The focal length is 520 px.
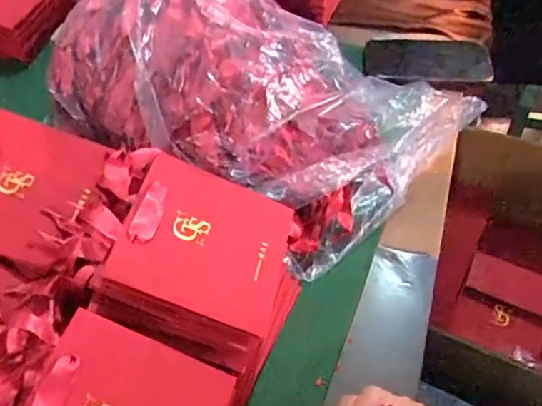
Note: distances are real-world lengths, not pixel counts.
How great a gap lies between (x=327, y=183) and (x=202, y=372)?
0.703 feet

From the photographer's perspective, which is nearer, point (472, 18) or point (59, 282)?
point (59, 282)

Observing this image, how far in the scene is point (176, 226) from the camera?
1.429 feet

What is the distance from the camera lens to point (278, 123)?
49.4 cm

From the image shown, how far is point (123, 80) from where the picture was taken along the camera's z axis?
1.855ft

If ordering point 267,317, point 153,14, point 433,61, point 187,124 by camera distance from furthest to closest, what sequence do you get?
point 433,61 > point 153,14 > point 187,124 > point 267,317

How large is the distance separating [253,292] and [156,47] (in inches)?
11.04

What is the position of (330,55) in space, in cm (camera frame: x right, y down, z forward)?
(6.1, -15.0, 54.2)

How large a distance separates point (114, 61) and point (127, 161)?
0.542 ft

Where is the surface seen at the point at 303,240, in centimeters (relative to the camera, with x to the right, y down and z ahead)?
(3.3, 4.0, 53.5)

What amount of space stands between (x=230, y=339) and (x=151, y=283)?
81 mm

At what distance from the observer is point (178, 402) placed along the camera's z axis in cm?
39.2

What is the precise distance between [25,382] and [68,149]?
232 millimetres

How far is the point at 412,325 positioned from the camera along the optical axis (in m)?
0.528

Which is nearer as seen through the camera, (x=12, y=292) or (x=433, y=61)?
(x=12, y=292)

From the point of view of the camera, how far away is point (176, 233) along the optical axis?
433mm

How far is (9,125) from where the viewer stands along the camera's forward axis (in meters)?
0.522

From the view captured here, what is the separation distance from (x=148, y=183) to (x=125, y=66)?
7.26 inches

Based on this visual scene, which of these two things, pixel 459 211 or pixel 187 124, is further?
pixel 459 211

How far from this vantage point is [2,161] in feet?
1.666

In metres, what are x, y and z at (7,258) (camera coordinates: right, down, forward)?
(-0.246, 0.052, 0.478)

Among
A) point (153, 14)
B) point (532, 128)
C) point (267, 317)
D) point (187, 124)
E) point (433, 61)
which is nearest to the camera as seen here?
point (267, 317)

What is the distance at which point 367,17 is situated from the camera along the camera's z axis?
750 mm
